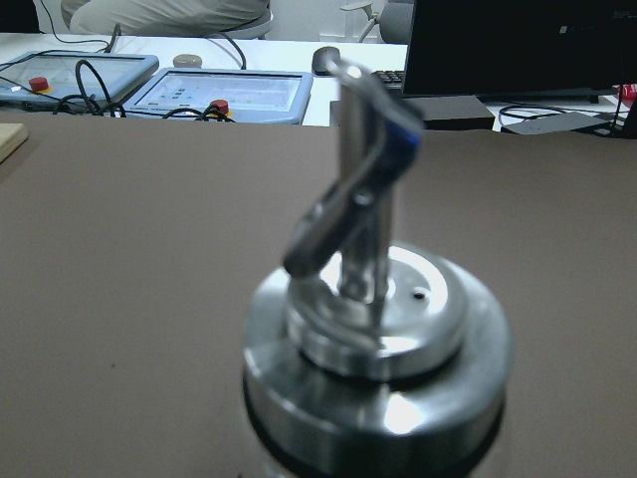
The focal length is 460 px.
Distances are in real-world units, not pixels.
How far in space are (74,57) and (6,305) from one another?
2.639 ft

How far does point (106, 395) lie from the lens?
265 millimetres

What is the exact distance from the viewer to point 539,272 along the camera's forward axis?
1.153 ft

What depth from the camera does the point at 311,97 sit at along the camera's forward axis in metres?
0.852

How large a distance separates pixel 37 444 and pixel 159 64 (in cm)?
91.2

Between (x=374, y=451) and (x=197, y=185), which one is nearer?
(x=374, y=451)

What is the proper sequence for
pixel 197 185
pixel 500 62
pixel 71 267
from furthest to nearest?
pixel 500 62 → pixel 197 185 → pixel 71 267

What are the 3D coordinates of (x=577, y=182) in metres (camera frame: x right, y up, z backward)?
(0.253, 0.054, -0.451)

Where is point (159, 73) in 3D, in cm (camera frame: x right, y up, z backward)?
(-30.4, 31.2, -87.4)

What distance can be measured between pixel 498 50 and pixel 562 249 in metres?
0.273

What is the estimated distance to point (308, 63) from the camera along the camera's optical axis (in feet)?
3.316

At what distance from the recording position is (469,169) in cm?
46.9

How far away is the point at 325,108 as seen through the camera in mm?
824

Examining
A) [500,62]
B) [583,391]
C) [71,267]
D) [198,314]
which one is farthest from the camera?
[500,62]

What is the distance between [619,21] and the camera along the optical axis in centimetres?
52.5

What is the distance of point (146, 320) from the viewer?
1.013 feet

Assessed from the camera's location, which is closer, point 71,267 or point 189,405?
point 189,405

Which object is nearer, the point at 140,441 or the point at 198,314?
the point at 140,441

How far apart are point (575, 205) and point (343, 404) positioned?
354 millimetres

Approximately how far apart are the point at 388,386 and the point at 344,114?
9.6cm

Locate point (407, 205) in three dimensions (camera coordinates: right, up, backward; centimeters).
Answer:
(8.0, 2.9, -41.7)

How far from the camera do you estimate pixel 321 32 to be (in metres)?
2.289

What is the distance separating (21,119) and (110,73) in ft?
1.187
